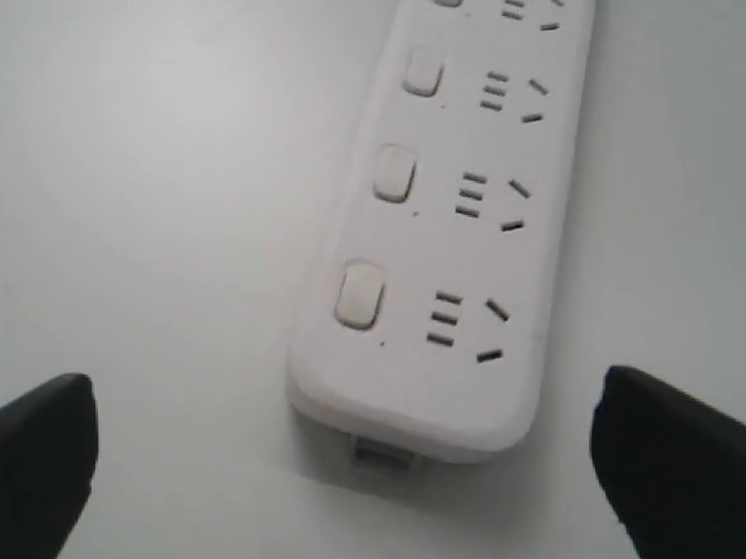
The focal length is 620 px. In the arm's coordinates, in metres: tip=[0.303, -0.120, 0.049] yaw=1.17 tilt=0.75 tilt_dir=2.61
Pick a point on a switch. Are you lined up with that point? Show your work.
Switch: pixel (359, 295)
Going straight down, the gripper lands at: (319, 468)
Error right in the picture ≈ 0.007 m
Error up in the picture ≈ 0.042 m
Picture right, in the arm's axes = (cos(yaw), sin(yaw)) = (cos(1.17), sin(1.17)) = (0.390, 0.921)
Picture up, in the arm's axes = (-sin(yaw), cos(yaw)) = (-0.921, 0.390)
Move = error right × picture right + error up × picture up = 0.007 × (0.390, 0.921) + 0.042 × (-0.921, 0.390) = (-0.036, 0.023) m
Target = tip + move = (0.303, -0.120) + (-0.036, 0.023) = (0.267, -0.097) m
Length of the move = √((-0.036)² + 0.023²) = 0.043 m
Lined up (within 0.02 m)? 0.043 ≥ 0.02, so no
